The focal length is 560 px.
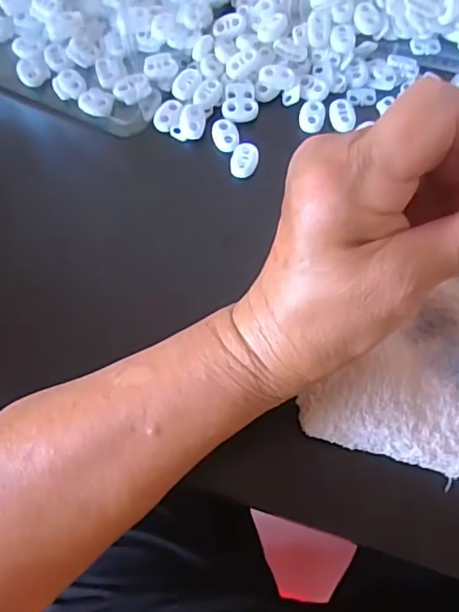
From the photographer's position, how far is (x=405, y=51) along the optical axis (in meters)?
0.364

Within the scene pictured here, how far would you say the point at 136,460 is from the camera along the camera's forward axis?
0.226 meters

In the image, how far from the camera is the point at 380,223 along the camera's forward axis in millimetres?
188

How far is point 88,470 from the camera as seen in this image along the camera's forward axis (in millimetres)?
224

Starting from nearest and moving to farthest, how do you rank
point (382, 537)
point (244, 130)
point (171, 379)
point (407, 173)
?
point (407, 173) < point (171, 379) < point (382, 537) < point (244, 130)

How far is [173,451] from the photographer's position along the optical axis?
22.7 centimetres

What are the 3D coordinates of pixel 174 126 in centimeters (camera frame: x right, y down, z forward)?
(-3.4, -11.0, 34.9)

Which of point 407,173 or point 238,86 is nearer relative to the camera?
point 407,173

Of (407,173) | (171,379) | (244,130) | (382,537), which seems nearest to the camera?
(407,173)

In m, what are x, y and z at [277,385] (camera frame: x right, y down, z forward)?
(0.019, 0.032, 0.228)

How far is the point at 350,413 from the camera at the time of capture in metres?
0.266

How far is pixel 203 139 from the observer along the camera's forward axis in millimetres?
351

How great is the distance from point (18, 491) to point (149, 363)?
0.073m

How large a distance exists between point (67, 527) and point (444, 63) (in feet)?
1.130

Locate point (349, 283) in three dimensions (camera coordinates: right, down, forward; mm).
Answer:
(41, -8, 193)

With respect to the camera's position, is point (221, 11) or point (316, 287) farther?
point (221, 11)

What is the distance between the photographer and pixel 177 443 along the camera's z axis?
226mm

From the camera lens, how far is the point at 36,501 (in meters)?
0.224

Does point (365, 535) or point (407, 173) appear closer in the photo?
point (407, 173)

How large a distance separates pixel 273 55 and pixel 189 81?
5.7cm

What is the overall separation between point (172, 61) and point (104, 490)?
0.271m

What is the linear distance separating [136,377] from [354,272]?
0.327 feet

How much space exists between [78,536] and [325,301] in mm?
139
